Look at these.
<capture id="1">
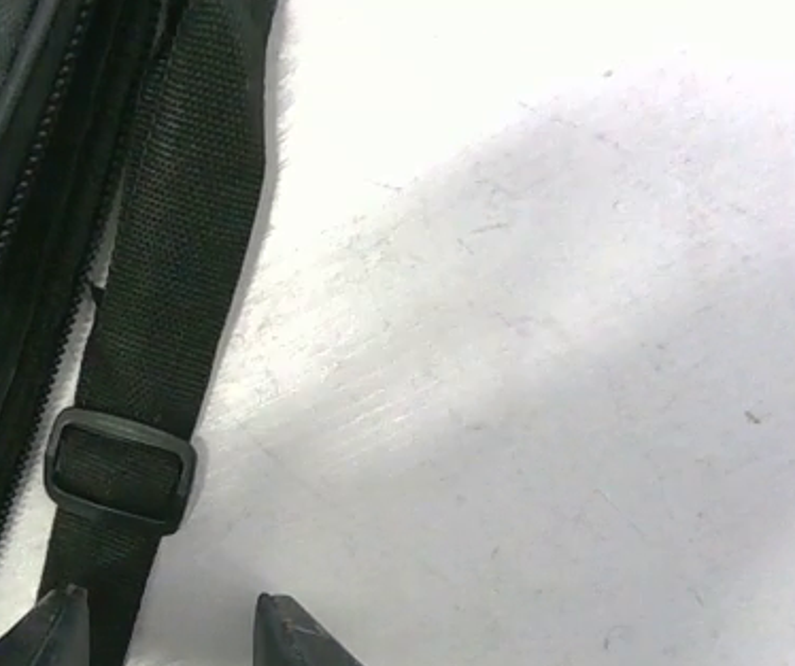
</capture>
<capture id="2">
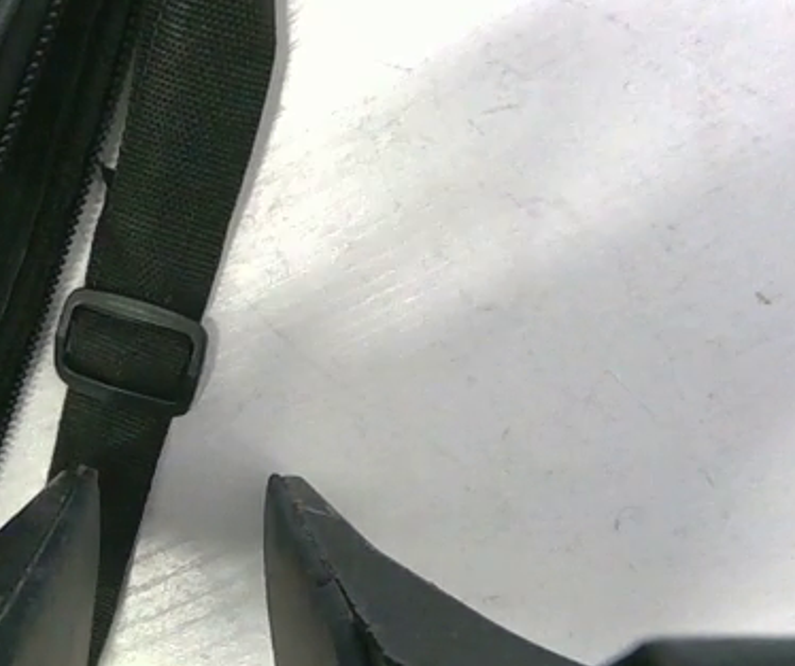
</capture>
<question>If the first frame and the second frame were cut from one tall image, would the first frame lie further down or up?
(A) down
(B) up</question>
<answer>(B) up</answer>
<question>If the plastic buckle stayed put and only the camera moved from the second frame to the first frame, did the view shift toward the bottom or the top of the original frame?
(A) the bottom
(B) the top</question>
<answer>(B) the top</answer>
